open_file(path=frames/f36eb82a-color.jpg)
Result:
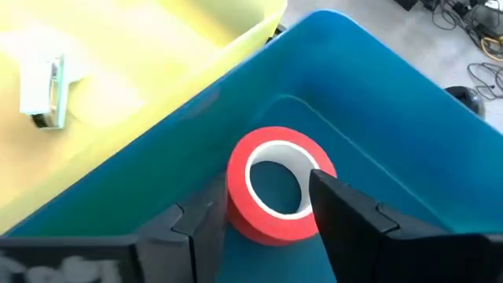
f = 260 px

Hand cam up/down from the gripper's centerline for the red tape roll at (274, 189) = Down
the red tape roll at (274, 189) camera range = 15 centimeters
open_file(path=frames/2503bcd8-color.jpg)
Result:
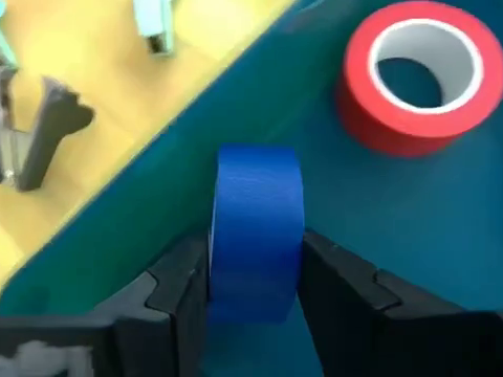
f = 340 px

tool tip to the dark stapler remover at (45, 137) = 11 centimeters
